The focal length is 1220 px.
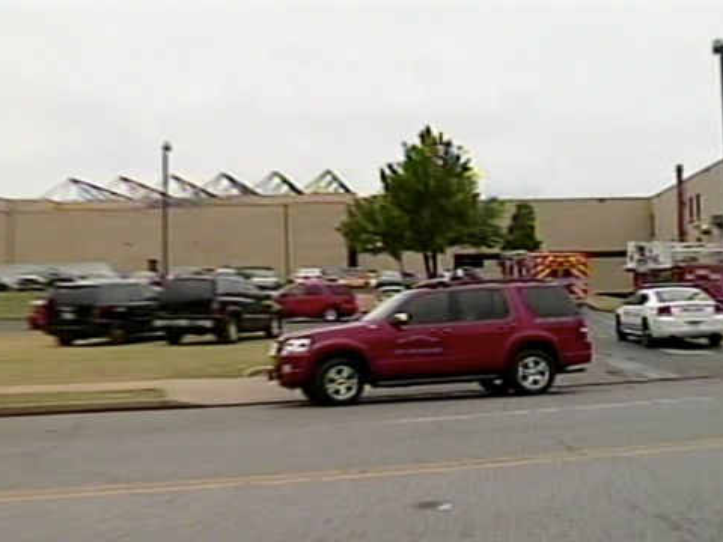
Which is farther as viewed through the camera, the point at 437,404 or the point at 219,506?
the point at 437,404

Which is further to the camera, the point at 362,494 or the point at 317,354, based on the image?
the point at 317,354

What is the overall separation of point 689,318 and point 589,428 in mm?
15072

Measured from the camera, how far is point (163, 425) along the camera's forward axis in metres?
15.7

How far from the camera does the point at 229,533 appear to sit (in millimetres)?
8120

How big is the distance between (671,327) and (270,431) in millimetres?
15689

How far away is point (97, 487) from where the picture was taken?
10.4 metres

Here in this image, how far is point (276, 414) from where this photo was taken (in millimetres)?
16553

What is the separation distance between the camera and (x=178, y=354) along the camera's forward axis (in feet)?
88.6

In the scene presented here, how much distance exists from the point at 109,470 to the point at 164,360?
46.3ft

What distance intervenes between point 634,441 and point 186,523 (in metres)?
5.39

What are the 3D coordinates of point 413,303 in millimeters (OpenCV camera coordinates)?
(765, 477, 18002)

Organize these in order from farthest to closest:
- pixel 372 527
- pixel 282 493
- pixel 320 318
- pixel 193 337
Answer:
pixel 320 318 > pixel 193 337 > pixel 282 493 > pixel 372 527

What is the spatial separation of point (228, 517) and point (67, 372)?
50.6 feet

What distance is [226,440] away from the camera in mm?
13600

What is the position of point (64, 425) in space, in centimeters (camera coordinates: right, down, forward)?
(-390, 203, 1617)

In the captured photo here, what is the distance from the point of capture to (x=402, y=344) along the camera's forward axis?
17.6m

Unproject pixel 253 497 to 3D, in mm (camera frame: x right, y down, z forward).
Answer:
(-833, 1754, 9495)

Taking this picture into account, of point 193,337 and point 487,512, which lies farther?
point 193,337

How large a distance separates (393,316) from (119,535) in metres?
9.90

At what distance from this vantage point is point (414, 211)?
45.3 m

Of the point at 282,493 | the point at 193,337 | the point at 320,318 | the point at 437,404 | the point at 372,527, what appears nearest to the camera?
the point at 372,527

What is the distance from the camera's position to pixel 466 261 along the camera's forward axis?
3062 inches
